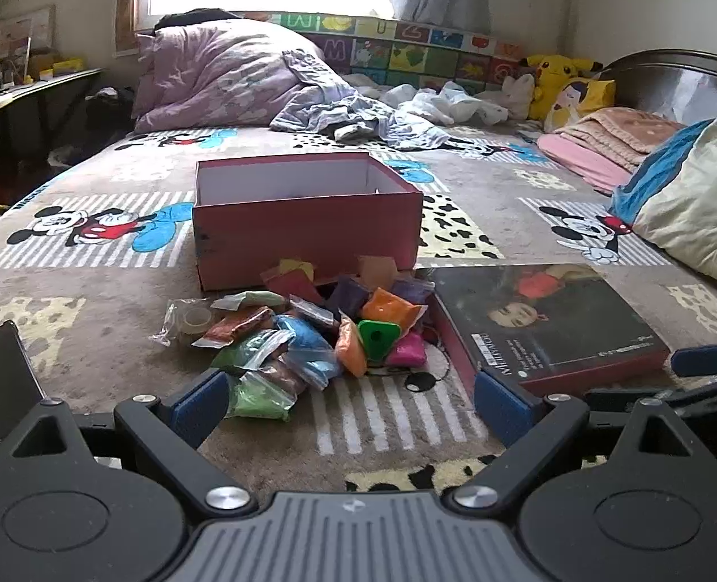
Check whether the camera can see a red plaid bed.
nope
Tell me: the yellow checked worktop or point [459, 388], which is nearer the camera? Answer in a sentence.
No yellow checked worktop in view, so I can't say.
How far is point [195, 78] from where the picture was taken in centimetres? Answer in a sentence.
The depth of point [195, 78] is 122.7 centimetres.
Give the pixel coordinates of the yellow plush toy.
[560, 70]
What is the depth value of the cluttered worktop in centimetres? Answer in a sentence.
Seen from the camera, the cluttered worktop lies at a depth of 93.7 centimetres.
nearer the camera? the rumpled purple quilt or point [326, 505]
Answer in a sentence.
Depth-wise, of the rumpled purple quilt and point [326, 505], the nearer is point [326, 505].
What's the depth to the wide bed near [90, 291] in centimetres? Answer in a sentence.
In camera coordinates, the wide bed near [90, 291] has a depth of 45.7 centimetres.
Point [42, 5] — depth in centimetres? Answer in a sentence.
From the lens, point [42, 5] is about 125.7 centimetres away.
